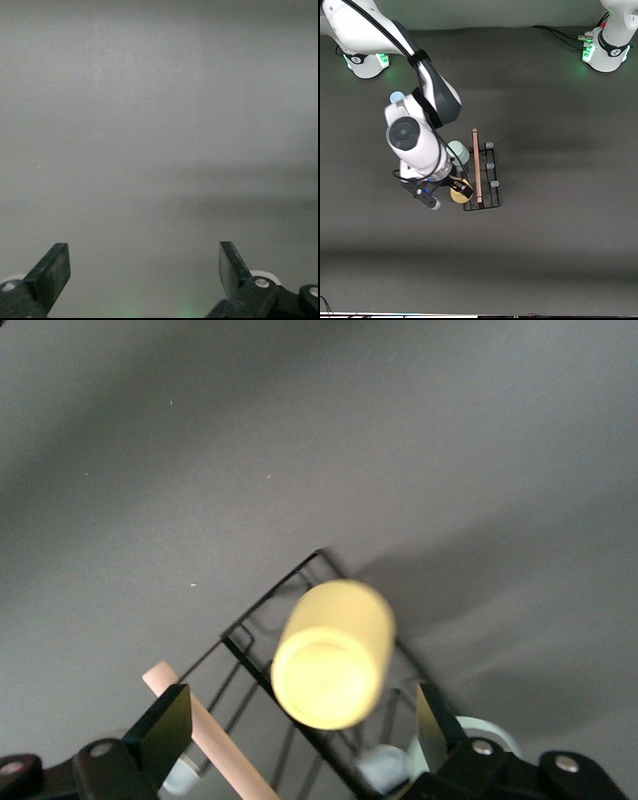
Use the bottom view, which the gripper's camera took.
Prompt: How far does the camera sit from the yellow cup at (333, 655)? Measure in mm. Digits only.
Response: 208

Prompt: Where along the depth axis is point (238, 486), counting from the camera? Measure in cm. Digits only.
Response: 34.6

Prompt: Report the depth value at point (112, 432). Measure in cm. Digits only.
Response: 35.5

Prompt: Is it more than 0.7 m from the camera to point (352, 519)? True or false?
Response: False

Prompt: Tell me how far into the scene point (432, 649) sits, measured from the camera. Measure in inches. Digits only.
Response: 13.6

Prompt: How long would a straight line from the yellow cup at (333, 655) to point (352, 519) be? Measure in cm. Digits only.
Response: 15.5

